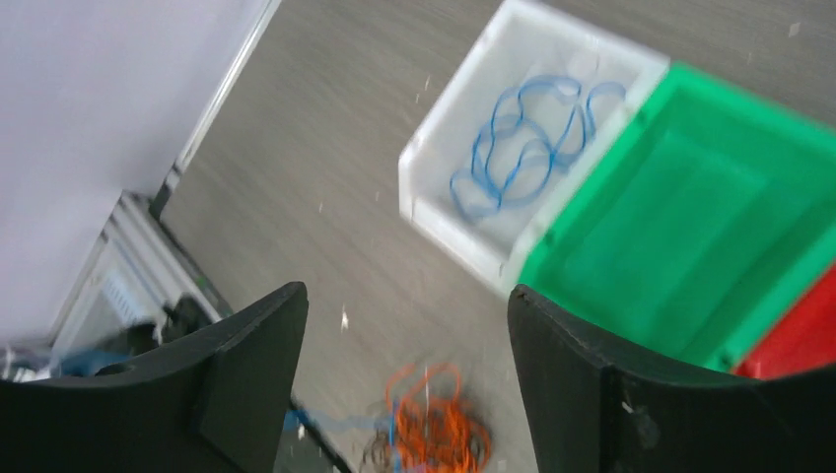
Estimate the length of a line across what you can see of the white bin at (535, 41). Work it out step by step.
Physical size ≈ 18.7 cm
Opposite edges: (438, 243), (592, 26)
Size in pixels = √((592 − 438)² + (243 − 26)²) = 266 px
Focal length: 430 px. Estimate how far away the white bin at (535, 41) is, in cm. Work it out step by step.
Distance from the camera = focal length × physical size / size in pixels = 430 × 18.7 / 266 = 30.2 cm
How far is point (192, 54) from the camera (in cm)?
56.9
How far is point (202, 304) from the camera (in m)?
0.519
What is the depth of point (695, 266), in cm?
29.6
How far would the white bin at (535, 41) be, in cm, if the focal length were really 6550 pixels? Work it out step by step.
Distance from the camera = focal length × physical size / size in pixels = 6550 × 18.7 / 266 = 460.5 cm
